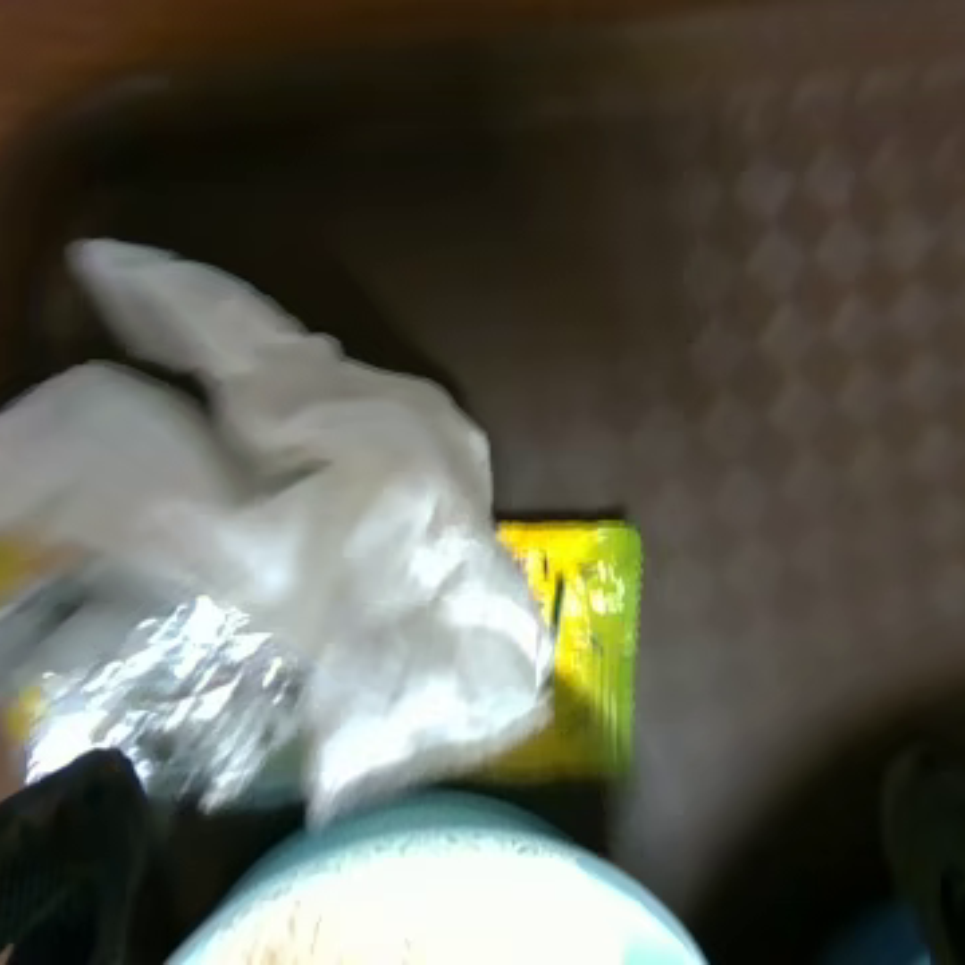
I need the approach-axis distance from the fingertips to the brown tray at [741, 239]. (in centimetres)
14.0
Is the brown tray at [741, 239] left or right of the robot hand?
right
